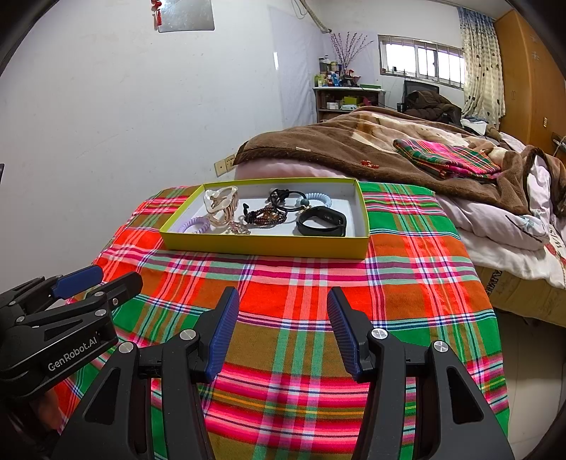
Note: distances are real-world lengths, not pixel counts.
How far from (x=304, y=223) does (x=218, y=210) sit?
0.12m

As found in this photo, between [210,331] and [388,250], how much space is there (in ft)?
0.75

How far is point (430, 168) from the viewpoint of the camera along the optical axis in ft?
1.66

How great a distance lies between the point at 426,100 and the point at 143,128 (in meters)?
2.33

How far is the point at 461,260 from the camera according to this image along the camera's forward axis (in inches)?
8.18

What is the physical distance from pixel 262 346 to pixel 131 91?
1.09 m

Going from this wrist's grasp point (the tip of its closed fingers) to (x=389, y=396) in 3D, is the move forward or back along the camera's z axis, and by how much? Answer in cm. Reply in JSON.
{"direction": "back", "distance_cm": 8.5}

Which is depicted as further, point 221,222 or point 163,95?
point 163,95

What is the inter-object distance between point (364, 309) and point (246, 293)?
4.69 inches

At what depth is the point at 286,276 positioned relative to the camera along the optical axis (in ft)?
0.77

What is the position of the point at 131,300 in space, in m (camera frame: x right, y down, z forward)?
(-0.191, 0.079, 0.221)

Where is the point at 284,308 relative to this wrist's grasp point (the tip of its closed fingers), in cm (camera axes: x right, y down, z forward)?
(0.2, 3.1, 7.3)

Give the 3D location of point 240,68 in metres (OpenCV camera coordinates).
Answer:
(-0.267, -1.117, 1.097)

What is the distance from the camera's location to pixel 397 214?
0.977ft

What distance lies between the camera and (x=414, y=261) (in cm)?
22.3

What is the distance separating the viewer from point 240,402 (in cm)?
13.2

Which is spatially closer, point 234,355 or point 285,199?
point 234,355

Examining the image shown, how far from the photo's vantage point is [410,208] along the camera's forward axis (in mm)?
307

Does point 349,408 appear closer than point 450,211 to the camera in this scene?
Yes

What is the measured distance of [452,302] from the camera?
0.17 m

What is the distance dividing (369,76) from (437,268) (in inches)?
103.69

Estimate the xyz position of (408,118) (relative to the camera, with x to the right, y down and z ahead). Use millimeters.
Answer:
(987, -930, 1294)

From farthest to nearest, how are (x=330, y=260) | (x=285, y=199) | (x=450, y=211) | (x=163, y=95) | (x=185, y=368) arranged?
(x=163, y=95)
(x=450, y=211)
(x=285, y=199)
(x=330, y=260)
(x=185, y=368)

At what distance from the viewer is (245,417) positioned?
4.80 inches

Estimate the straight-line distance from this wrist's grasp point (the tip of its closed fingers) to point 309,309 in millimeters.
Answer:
80

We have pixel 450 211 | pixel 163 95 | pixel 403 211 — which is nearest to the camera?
pixel 403 211

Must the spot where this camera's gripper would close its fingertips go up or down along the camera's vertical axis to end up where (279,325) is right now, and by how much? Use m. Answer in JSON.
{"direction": "down", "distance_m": 0.043}
